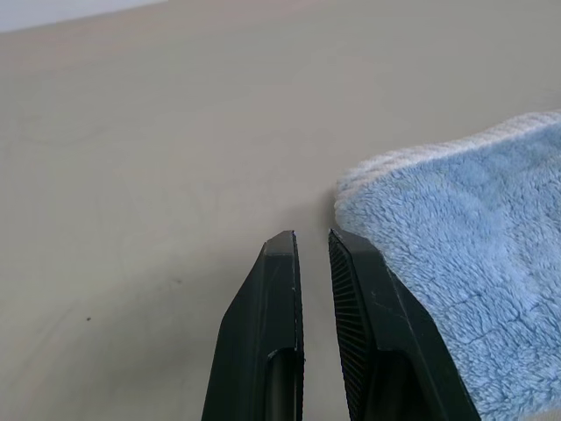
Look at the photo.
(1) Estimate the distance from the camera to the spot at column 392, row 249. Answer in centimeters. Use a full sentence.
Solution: The depth of the spot at column 392, row 249 is 11 cm.
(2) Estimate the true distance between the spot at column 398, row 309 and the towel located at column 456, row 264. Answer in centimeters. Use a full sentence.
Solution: In the real scene, the spot at column 398, row 309 and the towel located at column 456, row 264 are separated by 6 cm, point to point.
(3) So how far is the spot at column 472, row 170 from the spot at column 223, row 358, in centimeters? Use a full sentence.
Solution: Between the spot at column 472, row 170 and the spot at column 223, row 358, the distance is 13 cm.
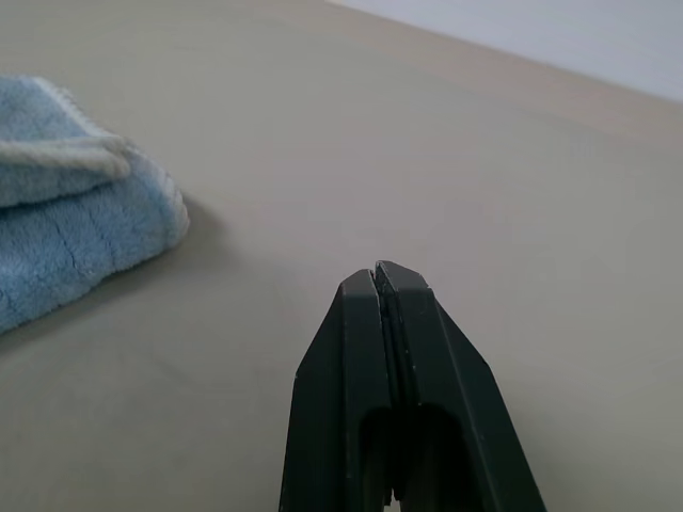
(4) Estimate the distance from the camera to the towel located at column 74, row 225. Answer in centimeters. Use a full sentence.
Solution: The depth of the towel located at column 74, row 225 is 14 cm.
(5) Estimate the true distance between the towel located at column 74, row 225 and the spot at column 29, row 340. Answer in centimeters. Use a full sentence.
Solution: In the real scene, the towel located at column 74, row 225 and the spot at column 29, row 340 are separated by 4 cm, point to point.
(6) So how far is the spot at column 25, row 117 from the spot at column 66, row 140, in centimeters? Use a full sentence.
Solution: Between the spot at column 25, row 117 and the spot at column 66, row 140, the distance is 4 cm.
